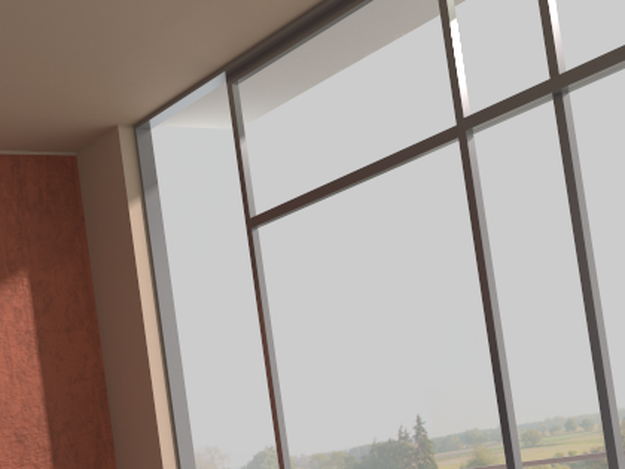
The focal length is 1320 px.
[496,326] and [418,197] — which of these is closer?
[496,326]

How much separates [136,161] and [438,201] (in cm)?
1714

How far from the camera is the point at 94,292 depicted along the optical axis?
25.1 ft

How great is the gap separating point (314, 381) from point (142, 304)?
1698cm

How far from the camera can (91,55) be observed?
615 cm

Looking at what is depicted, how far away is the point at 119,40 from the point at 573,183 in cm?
234

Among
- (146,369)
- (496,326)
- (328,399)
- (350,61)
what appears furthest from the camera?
(328,399)

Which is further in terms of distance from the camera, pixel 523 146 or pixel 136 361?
pixel 523 146

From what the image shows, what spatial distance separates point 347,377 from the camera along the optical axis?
23899 millimetres

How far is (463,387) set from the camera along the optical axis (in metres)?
23.6

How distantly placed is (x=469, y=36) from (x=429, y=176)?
2.69 metres

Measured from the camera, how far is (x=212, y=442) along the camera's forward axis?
24041mm

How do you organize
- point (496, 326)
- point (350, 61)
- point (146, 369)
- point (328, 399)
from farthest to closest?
point (328, 399), point (146, 369), point (350, 61), point (496, 326)

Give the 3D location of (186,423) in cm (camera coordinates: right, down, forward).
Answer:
(-67, 101, 711)

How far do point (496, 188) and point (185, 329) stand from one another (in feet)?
20.5

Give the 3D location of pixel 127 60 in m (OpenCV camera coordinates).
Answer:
(-0.84, -0.79, 6.27)

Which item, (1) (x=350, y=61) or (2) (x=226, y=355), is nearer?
(1) (x=350, y=61)

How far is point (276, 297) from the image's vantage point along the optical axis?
2429cm

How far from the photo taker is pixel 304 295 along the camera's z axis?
2422 cm

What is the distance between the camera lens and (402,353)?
78.2 ft

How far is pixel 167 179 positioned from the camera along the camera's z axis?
2489 centimetres

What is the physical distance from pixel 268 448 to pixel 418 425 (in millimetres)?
2764

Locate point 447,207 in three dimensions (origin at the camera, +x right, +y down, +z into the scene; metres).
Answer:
(2.46, -0.49, 24.14)
